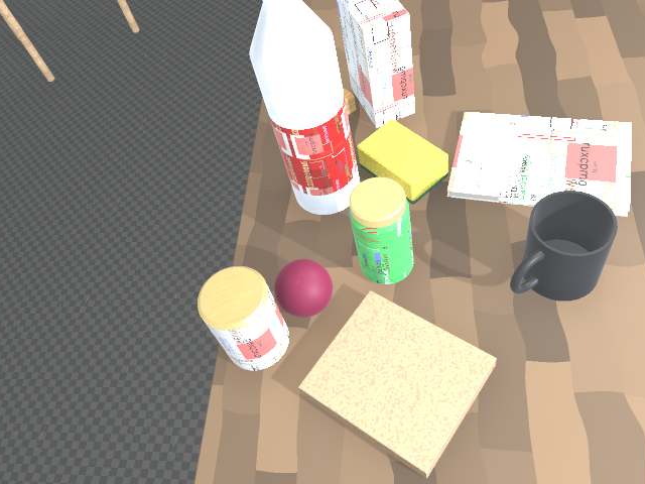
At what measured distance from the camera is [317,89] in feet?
2.038

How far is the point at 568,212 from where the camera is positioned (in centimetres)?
65.9

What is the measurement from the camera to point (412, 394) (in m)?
0.609

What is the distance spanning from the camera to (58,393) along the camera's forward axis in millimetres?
1520

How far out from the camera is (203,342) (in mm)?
1534

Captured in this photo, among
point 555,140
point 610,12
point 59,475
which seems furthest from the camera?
point 59,475

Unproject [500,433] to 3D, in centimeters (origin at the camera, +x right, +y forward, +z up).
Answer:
(17.3, 59.6, -18.6)

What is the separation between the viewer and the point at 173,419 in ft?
4.686

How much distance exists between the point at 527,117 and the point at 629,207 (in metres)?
0.180

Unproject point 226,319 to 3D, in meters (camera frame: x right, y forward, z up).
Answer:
(-0.095, 0.592, -0.076)

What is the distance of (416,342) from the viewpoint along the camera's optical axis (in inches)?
25.21

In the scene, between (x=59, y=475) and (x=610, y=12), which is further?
(x=59, y=475)

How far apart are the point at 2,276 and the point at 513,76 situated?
1.559 meters

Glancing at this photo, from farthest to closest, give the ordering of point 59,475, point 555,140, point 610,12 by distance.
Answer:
point 59,475 > point 610,12 > point 555,140

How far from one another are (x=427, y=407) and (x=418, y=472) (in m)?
0.061

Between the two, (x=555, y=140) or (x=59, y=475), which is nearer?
(x=555, y=140)

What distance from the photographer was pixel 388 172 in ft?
2.508

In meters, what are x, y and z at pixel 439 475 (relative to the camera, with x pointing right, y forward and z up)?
(0.112, 0.583, -0.223)

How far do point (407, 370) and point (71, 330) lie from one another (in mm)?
1266

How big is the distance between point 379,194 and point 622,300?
284mm

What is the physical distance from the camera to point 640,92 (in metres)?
0.811

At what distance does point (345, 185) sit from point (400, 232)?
0.145 m
